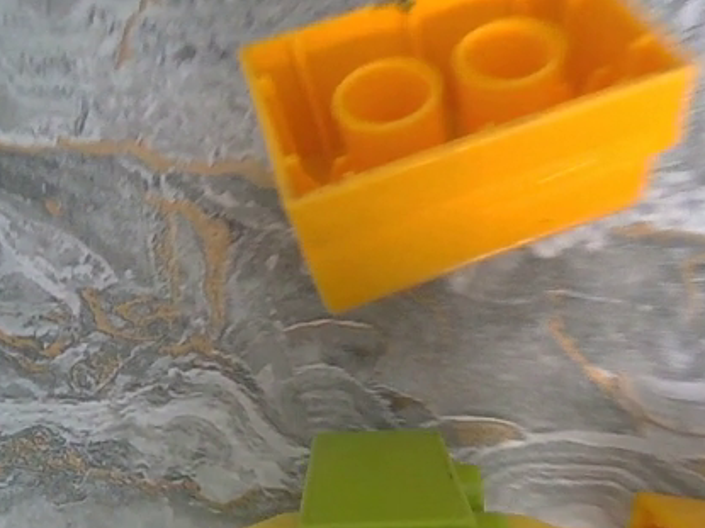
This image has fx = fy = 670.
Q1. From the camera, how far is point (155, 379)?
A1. Seen from the camera, point (155, 379) lies at a depth of 0.109 m.

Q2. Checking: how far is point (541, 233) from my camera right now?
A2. The estimated depth of point (541, 233) from the camera is 0.087 m.

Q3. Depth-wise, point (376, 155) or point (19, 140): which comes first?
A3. Between point (376, 155) and point (19, 140), the one that comes first in depth is point (376, 155).

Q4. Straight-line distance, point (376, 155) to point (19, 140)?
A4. Point (19, 140) lies at a distance from point (376, 155) of about 0.060 m.

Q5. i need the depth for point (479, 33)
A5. Judging by eye, point (479, 33) is 0.085 m from the camera.

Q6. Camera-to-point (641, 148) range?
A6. Judging by eye, point (641, 148) is 0.077 m from the camera.

